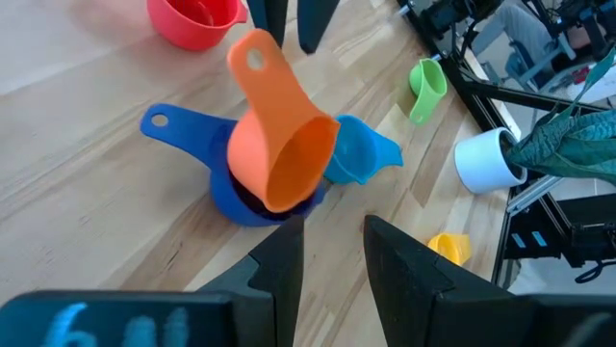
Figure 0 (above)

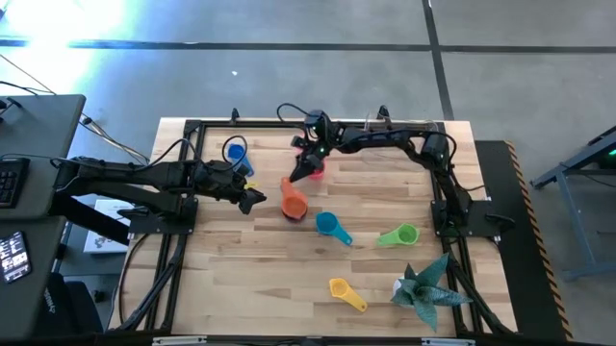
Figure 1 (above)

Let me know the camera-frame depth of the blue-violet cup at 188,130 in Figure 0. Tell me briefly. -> Maybe 22.4 centimeters.
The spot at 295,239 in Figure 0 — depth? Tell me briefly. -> Roughly 8.4 centimeters from the viewpoint.
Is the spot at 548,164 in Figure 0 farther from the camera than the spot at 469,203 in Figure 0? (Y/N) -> N.
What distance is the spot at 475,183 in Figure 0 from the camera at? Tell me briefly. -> Maybe 52.3 centimeters.
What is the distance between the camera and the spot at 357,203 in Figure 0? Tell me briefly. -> Roughly 36.9 centimeters.
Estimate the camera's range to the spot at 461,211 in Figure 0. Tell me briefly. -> Maybe 50.5 centimeters.
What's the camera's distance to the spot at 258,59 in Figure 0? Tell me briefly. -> It's 15.5 centimeters away.
